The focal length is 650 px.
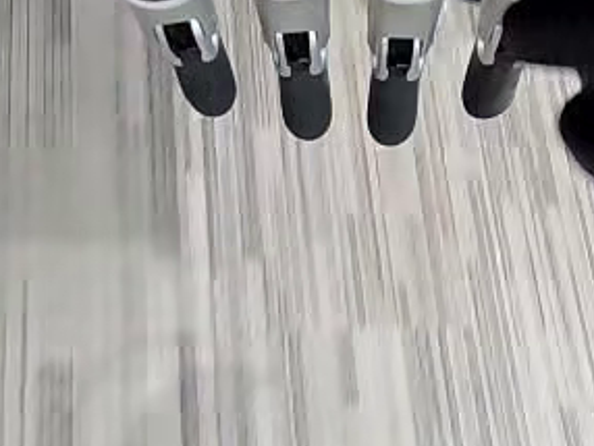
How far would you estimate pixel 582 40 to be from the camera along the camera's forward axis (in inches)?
2.56

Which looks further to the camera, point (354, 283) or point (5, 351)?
point (354, 283)

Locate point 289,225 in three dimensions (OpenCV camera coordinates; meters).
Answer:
(-0.008, 0.003, 0.853)

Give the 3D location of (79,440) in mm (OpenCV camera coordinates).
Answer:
(-211, 215, 668)

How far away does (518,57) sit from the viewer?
3.18 inches

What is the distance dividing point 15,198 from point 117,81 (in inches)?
7.19

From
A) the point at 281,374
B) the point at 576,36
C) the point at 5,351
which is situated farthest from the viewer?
the point at 281,374

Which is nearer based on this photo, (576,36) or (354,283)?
(576,36)

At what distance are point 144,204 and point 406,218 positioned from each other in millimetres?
383

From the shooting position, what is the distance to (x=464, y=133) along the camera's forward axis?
1055 millimetres

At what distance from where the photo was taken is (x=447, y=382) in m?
0.91

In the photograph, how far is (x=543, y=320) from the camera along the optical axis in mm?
1034

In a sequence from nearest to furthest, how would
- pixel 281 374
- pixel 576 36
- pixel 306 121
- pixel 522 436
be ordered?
1. pixel 576 36
2. pixel 306 121
3. pixel 281 374
4. pixel 522 436

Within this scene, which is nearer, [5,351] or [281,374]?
[5,351]

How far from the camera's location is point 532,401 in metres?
0.98

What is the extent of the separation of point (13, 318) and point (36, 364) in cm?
5.0

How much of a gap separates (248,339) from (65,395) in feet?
0.67

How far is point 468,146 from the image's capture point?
1051 millimetres

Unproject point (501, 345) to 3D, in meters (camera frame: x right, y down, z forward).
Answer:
(0.316, 0.190, 0.977)

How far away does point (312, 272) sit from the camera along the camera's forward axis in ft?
2.79

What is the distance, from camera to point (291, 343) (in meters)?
0.81

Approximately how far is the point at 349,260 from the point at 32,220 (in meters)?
0.39

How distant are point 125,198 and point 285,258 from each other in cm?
20.8
